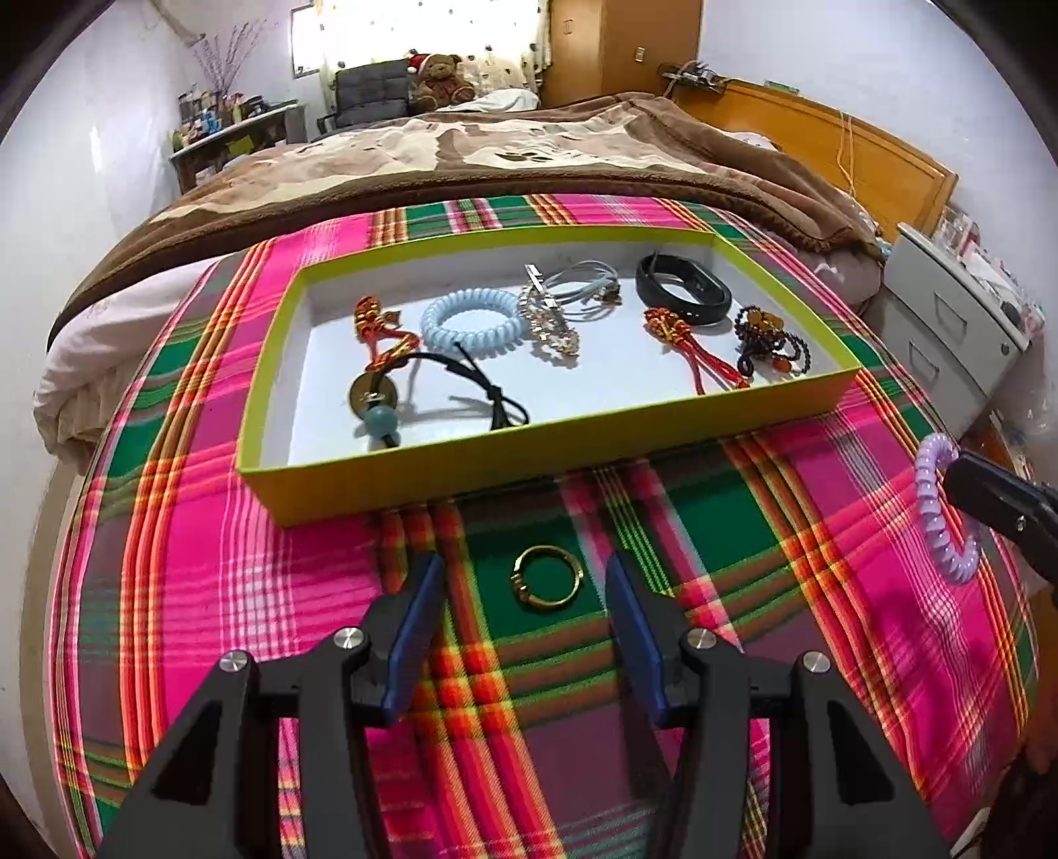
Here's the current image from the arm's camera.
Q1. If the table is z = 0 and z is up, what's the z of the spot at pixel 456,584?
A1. ~0.0 centimeters

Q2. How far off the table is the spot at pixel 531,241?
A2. ~2.3 centimeters

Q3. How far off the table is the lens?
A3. ~12.3 centimeters

